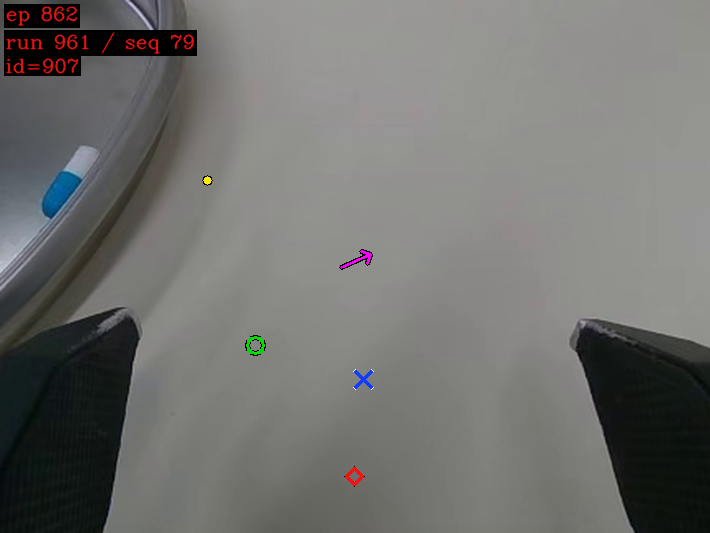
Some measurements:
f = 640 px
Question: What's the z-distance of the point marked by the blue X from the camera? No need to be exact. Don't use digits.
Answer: Five inches

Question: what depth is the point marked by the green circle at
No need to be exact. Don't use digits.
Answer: Five inches

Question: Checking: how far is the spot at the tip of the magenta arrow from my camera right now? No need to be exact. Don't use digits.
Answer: Six inches

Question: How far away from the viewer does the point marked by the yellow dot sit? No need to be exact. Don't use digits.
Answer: Six inches

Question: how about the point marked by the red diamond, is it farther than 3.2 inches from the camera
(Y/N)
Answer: Y

